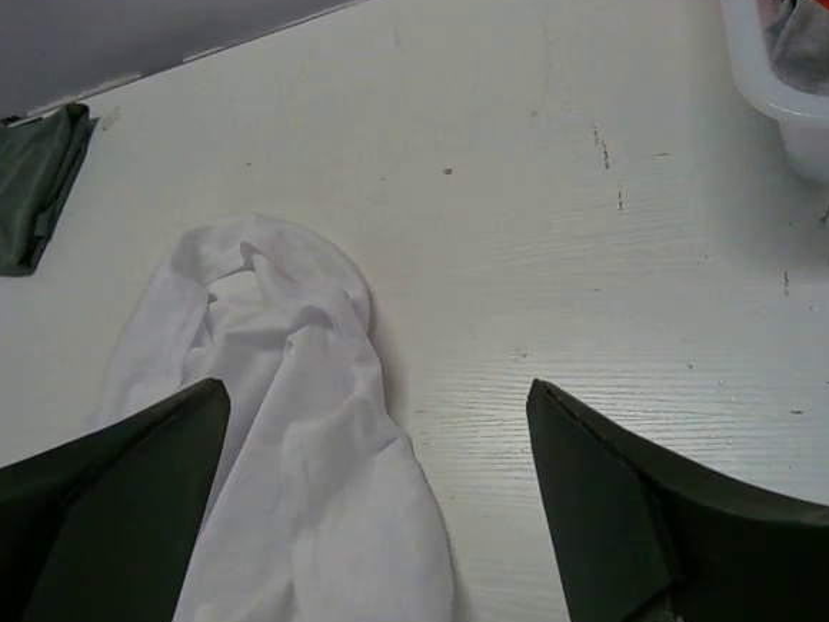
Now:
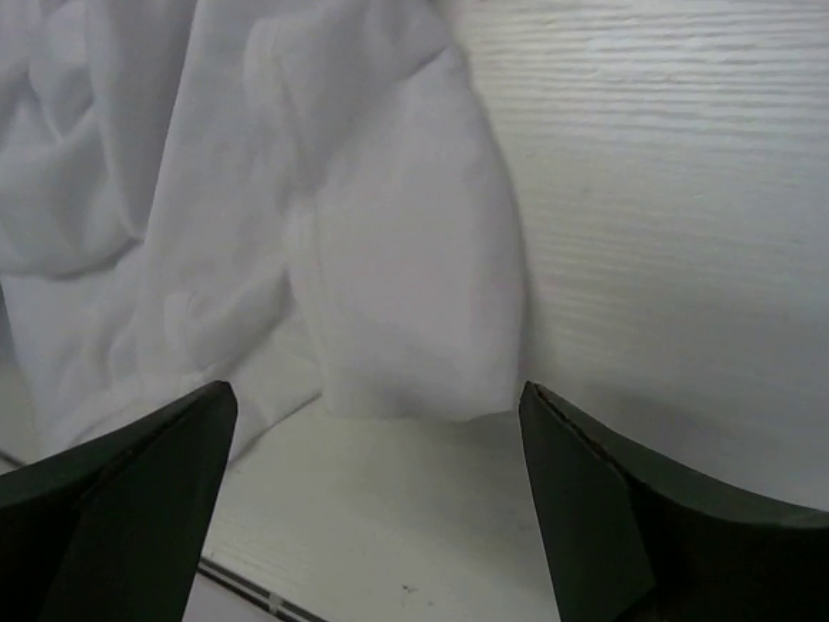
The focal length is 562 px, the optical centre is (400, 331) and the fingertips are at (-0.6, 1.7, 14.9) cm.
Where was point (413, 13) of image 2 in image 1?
[379, 419]
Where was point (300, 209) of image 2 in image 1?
[306, 536]
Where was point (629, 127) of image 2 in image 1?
[507, 478]
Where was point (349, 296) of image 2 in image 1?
[336, 596]
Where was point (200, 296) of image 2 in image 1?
[223, 606]
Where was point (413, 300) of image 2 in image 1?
[380, 595]
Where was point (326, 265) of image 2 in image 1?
[321, 574]
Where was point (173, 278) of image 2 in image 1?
[205, 593]
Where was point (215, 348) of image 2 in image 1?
out of view
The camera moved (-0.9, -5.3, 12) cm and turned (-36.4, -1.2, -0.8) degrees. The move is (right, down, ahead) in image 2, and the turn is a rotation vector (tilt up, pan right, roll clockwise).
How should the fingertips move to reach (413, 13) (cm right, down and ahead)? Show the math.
In image 1: (379, 419)
Lens distortion: small, but the parallax is too slight for a reliable depth
Estimated depth ≈ 19.9 cm
Right of the camera = (x − centre x) × depth ÷ focal length = (413 − 400) × 19.9 ÷ 562 = 0.5 cm
Down from the camera = (y − centre y) × depth ÷ focal length = (13 − 331) × 19.9 ÷ 562 = -11.3 cm
Offset = (right, down, depth) − fingertips = (0.5, -11.3, 19.9) − (-0.6, 1.7, 14.9) = (1.1, -13.0, 5.0) cm
Between the fingers? no
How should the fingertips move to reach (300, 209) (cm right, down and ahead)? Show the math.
In image 1: (306, 536)
Lens distortion: small
With the camera's turn undone = (306, 536) rotated by (36.4, 1.2, 0.8) degrees = (320, 165)
Parallax in y = 165 − 209 = -44 px
Pixels from centre = 165 − 331 = -166 px
Depth = (focal length × move down − pixels from centre × move ahead) ÷ parallax = (562 × (-5.3) − (-166) × 12) ÷ (-44) = (-2978.6 − (-1992)) ÷ (-44) = -986.6 ÷ (-44) = 22.4 cm
Right of the camera = (x − centre x) × depth ÷ focal length = (300 − 400) × 22.4 ÷ 562 = -4.0 cm
Down from the camera = (y − centre y) × depth ÷ focal length = (209 − 331) × 22.4 ÷ 562 = -4.9 cm
Offset = (right, down, depth) − fingertips = (-4.0, -4.9, 22.4) − (-0.6, 1.7, 14.9) = (-3.4, -6.6, 7.5) cm
Between the fingers? no
